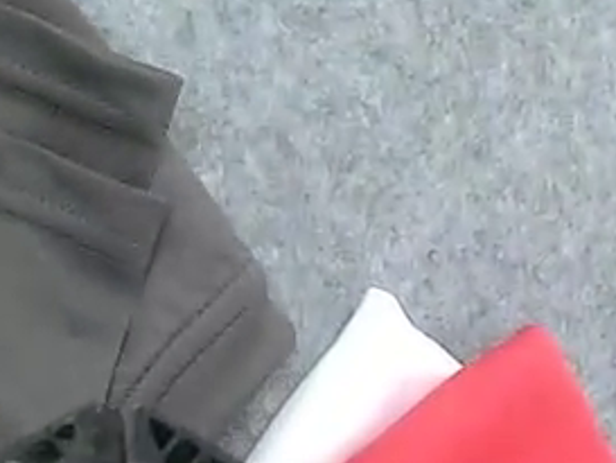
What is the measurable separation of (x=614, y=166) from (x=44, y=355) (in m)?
0.200

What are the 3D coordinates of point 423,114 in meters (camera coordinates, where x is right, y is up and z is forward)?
(0.034, 0.035, 0.315)

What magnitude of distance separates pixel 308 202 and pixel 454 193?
0.051m

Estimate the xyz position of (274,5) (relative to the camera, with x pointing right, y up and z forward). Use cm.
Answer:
(-1.0, 6.3, 29.2)

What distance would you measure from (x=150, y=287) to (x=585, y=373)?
0.153 metres

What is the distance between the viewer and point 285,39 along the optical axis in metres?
0.293

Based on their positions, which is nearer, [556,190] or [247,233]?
[247,233]

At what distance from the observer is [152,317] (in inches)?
10.56

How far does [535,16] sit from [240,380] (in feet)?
0.497

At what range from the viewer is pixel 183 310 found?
0.895 ft

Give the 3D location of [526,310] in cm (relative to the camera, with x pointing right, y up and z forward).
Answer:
(6.8, -2.5, 33.1)

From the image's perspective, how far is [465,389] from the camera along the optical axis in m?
0.293

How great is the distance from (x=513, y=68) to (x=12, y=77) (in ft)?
0.521

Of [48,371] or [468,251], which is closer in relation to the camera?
[48,371]

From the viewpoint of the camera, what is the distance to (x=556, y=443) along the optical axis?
0.990 feet

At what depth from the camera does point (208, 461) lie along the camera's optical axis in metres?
0.120

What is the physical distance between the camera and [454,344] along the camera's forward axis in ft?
1.038

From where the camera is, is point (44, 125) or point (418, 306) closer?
point (44, 125)

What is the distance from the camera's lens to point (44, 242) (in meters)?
0.255

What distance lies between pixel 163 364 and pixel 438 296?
0.299ft

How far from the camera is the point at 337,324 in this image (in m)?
0.296
